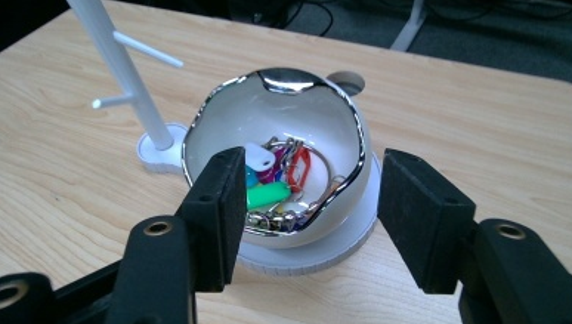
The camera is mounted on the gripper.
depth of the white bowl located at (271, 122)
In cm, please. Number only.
29.6
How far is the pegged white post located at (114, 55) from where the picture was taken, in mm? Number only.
253
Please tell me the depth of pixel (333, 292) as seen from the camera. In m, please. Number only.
0.245
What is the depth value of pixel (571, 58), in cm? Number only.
132.3
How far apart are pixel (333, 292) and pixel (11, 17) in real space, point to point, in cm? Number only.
101.8
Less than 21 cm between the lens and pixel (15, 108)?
No.
